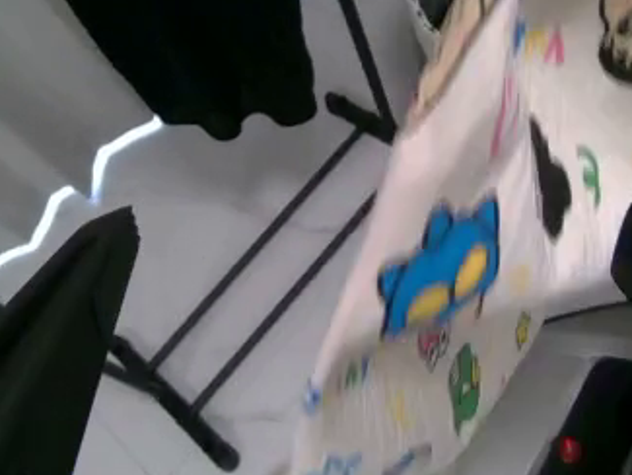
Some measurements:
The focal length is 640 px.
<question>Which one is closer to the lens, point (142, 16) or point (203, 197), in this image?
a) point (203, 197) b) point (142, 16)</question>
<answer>b)</answer>
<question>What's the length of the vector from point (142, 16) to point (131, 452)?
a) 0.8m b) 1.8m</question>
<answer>a)</answer>
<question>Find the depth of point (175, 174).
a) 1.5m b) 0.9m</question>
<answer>a)</answer>
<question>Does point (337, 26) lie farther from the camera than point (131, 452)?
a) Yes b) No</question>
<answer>a)</answer>
